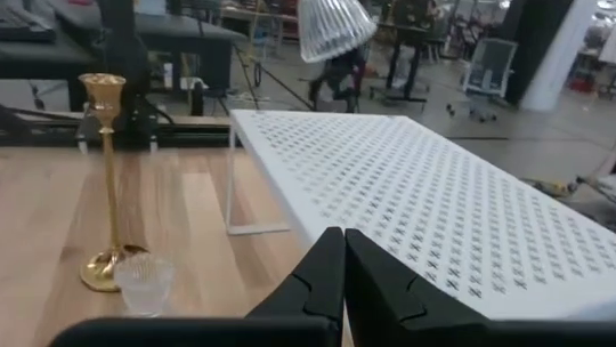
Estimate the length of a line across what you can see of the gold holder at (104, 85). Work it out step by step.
Actual size ≈ 19.4 cm
Opposite edges: (112, 75), (114, 291)
Size in the image = √((114 − 112)² + (291 − 75)²) = 216 px
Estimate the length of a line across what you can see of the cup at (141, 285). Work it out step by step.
Actual size ≈ 3.2 cm
Opposite edges: (119, 285), (170, 285)
Size in the image = 170 − 119 = 51 px
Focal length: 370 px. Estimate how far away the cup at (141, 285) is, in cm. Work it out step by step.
Depth = focal length × actual size / size in the image = 370 × 3.2 / 51 = 23.2 cm
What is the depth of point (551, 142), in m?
4.159
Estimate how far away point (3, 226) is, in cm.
40.0
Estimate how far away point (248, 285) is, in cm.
37.4
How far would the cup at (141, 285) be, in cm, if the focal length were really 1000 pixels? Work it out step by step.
Depth = focal length × actual size / size in the image = 1000 × 3.2 / 51 = 62.7 cm
